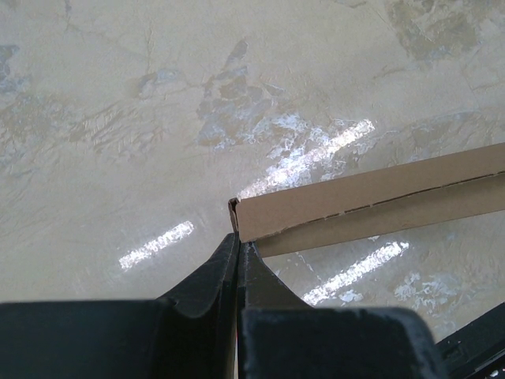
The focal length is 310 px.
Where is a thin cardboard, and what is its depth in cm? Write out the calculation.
Pixel: (443, 189)
Edge pixels: (366, 172), (379, 234)
Size in the image = √((379 - 366)² + (234 - 172)²) = 63 px
Real size ≈ 3.1 cm
Depth = focal length × real size / size in the image = 310 × 3.1 / 63 = 15.3 cm
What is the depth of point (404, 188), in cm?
14.0
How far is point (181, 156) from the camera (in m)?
0.29
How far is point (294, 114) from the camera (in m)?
0.30
